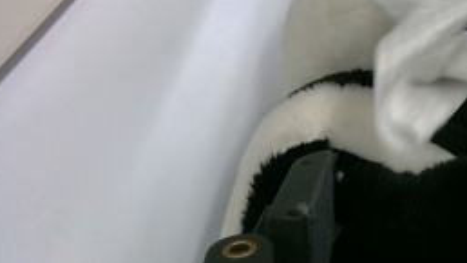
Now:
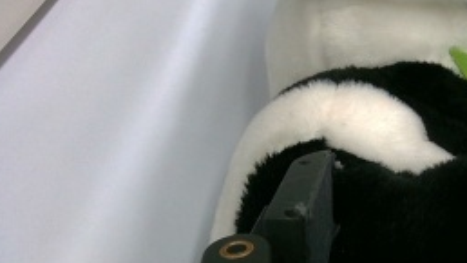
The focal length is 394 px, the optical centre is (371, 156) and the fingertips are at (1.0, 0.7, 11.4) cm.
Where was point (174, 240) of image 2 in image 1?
[181, 239]
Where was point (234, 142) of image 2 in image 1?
[244, 144]
